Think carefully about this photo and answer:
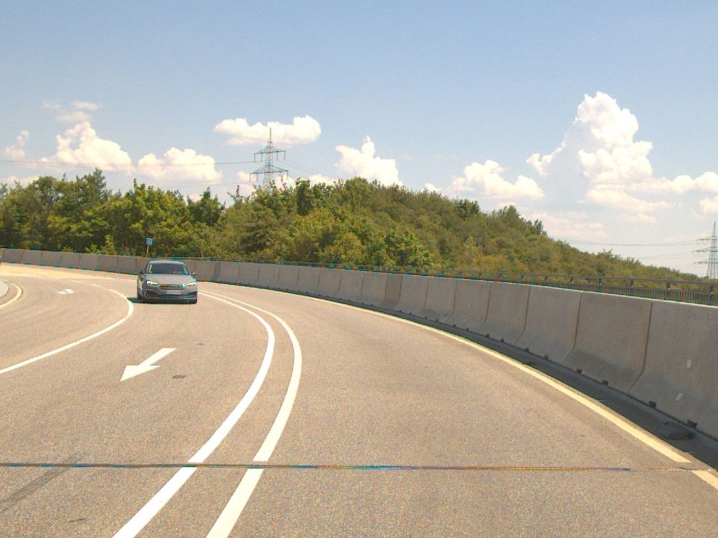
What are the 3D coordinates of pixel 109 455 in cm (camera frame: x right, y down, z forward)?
(-204, 146, 871)

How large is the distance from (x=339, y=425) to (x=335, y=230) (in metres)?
54.7

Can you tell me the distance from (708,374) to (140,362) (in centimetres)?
921

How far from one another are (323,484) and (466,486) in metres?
1.04

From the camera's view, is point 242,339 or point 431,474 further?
point 242,339

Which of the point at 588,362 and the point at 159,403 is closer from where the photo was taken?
the point at 159,403

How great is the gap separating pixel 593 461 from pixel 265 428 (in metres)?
3.20

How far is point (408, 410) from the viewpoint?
38.0ft

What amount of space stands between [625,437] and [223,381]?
242 inches

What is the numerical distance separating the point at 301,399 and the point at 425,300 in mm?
18012

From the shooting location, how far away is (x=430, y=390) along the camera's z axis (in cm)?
1336

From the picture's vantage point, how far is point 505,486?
7.51 m

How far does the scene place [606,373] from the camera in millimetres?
13748

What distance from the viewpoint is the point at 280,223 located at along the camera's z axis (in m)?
72.7

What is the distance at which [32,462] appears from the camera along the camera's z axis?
8408 mm

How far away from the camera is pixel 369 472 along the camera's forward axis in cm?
802

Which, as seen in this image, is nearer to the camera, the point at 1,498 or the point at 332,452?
the point at 1,498

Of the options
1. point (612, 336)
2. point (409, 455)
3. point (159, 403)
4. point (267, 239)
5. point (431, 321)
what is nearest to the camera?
point (409, 455)

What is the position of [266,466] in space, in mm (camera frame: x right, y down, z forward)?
(-726, 1479, 8272)

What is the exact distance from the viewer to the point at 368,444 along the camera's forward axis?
30.5 feet

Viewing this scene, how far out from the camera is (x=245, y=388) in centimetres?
1328

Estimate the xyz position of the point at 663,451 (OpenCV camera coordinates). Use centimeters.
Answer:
(267, 153, 906)

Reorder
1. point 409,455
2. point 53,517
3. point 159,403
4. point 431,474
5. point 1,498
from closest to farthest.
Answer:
1. point 53,517
2. point 1,498
3. point 431,474
4. point 409,455
5. point 159,403
